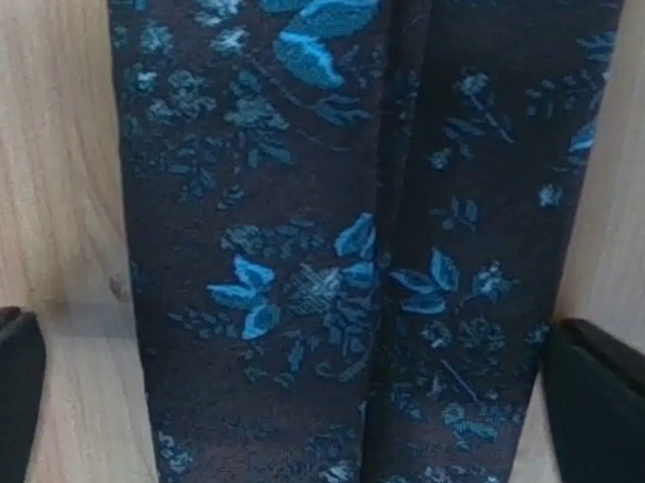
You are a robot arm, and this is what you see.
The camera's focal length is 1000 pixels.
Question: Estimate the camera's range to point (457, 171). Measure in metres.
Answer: 0.124

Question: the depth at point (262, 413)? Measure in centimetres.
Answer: 14.0

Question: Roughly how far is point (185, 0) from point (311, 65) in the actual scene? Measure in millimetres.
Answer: 16

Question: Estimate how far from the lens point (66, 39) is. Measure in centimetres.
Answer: 12.4

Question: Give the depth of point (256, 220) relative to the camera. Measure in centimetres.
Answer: 12.3

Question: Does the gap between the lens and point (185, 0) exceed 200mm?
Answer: no

